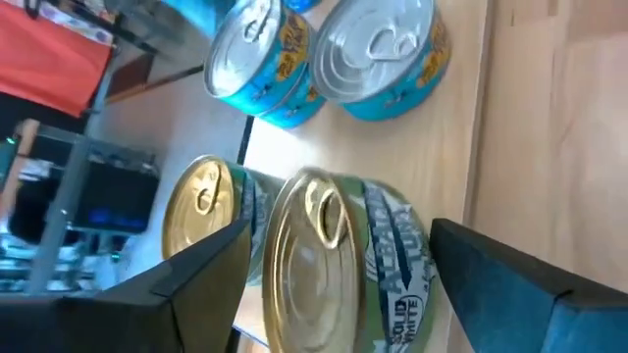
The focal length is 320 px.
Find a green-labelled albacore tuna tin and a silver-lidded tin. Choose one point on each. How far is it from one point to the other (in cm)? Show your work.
Green-labelled albacore tuna tin: at (349, 270), depth: about 12.2 cm
Silver-lidded tin: at (383, 50), depth: about 18.4 cm
Offset across the image: about 11.3 cm
Depth offset = 18.4 - 12.2 = 6.2 cm
Straight-line distance = sqrt(offset across the image^2 + depth offset^2) = sqrt(11.3^2 + 6.2^2) = 12.9 cm
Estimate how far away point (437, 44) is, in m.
0.173
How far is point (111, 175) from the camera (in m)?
2.251
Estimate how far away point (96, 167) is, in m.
2.197
